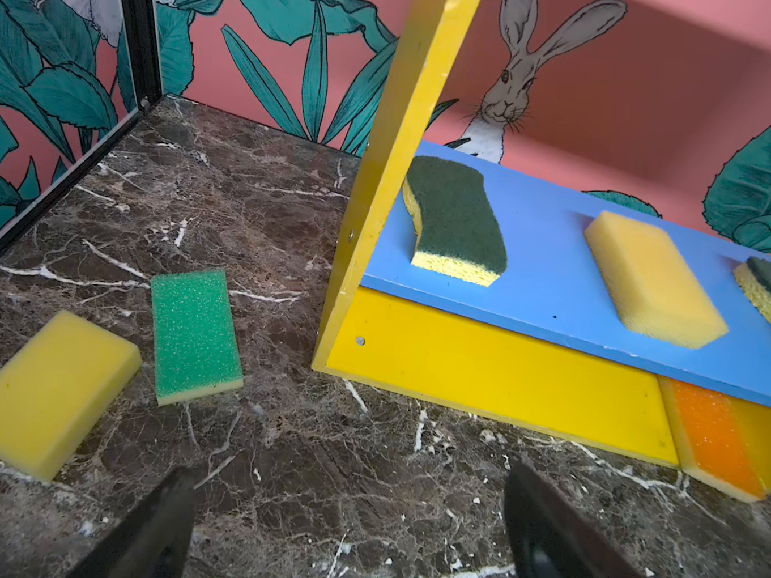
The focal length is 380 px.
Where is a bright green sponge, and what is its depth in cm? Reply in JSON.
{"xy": [194, 336], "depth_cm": 34.1}
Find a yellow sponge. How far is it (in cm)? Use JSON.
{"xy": [46, 389], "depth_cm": 27.7}
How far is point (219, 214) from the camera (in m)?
0.468
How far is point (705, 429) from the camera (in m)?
0.411
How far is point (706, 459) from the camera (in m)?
0.389
